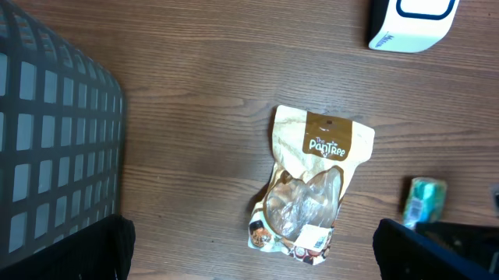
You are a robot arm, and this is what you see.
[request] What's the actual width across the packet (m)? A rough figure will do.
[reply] The width of the packet is 0.05 meters.
